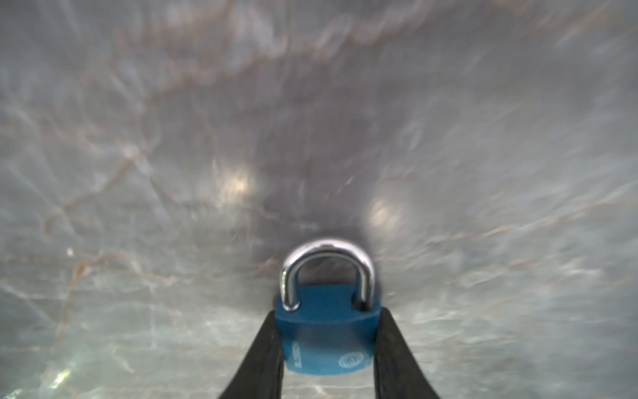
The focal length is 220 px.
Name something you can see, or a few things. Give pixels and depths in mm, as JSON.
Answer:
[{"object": "blue padlock", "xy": [326, 332], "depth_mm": 79}]

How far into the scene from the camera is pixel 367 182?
2.86 inches

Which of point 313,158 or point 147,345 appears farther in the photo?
point 147,345

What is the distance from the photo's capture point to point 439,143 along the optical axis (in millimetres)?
68

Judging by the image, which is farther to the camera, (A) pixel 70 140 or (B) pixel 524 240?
(B) pixel 524 240

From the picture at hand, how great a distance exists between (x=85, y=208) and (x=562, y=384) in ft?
0.87

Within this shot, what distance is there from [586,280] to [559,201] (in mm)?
52

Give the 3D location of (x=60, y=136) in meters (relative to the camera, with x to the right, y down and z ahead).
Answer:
(-0.072, -0.015, 0.061)

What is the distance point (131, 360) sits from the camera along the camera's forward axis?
109mm

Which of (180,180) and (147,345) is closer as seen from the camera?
(180,180)

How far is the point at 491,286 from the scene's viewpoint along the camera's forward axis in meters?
0.10

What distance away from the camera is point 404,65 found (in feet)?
0.19

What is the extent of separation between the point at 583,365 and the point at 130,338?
0.818 feet

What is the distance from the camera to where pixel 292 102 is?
61 mm

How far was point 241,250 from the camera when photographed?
0.08 meters

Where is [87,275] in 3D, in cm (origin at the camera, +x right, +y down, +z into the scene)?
(-8.8, 2.7, 8.3)

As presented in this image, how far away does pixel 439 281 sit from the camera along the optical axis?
0.312ft
